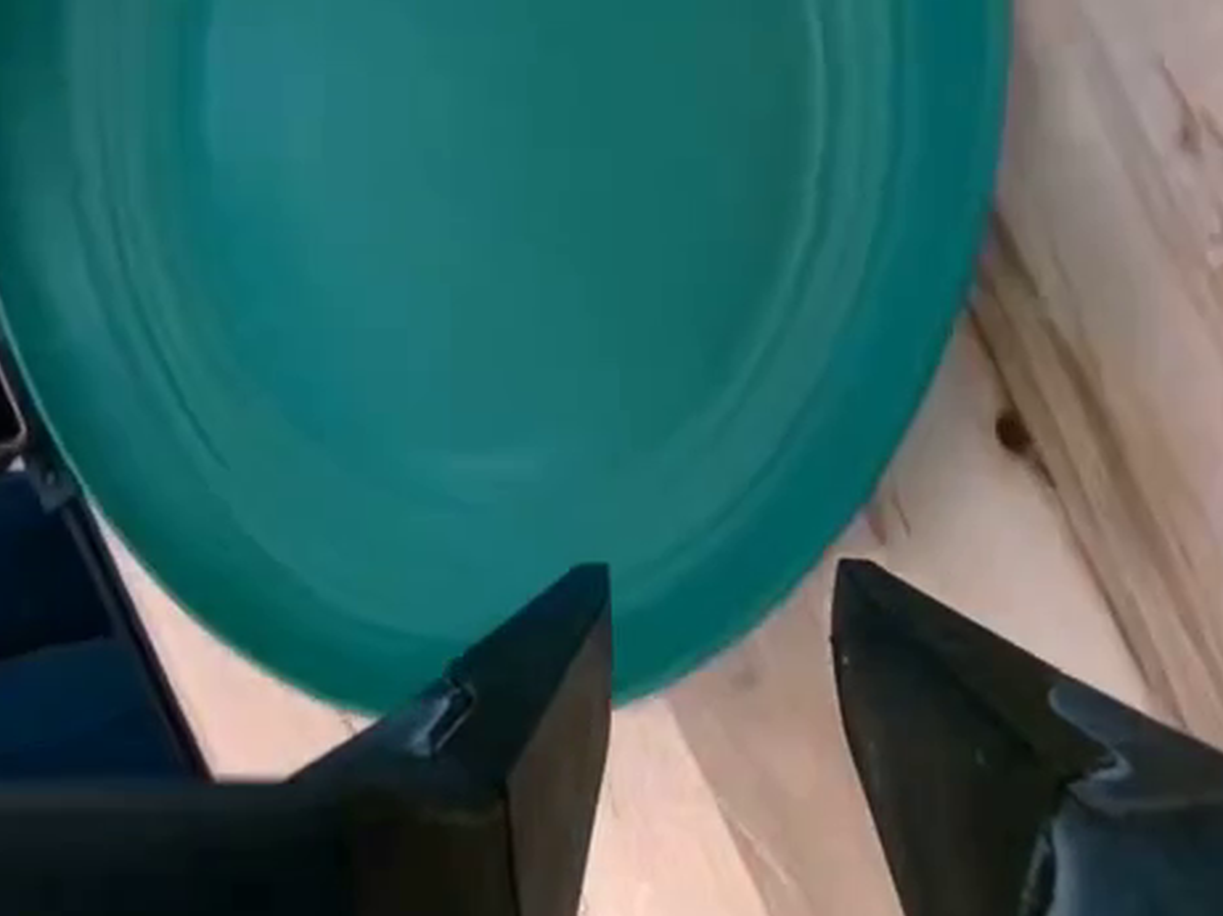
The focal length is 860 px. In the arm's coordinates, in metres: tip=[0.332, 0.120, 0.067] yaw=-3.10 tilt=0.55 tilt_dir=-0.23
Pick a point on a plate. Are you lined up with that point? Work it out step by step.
Plate: pixel (480, 255)
Spot straight below the gripper: (853, 502)
Gap right in the image ≈ -0.090 m
Gap up in the image ≈ 0.043 m
Image right, in the arm's axes = (cos(yaw), sin(yaw)) = (cos(-3.10), sin(-3.10)) = (-0.999, -0.042)
Image up, in the arm's axes = (-sin(yaw), cos(yaw)) = (0.042, -0.999)
Move = gap right × image right + gap up × image up = -0.090 × (-0.999, -0.042) + 0.043 × (0.042, -0.999) = (0.092, -0.039) m
Target = tip + move = (0.332, 0.120) + (0.092, -0.039) = (0.424, 0.081) m
Length of the move = √(0.092² + (-0.039)²) = 0.100 m
Lined up (within 0.02 m)? 0.100 ≥ 0.02, so no
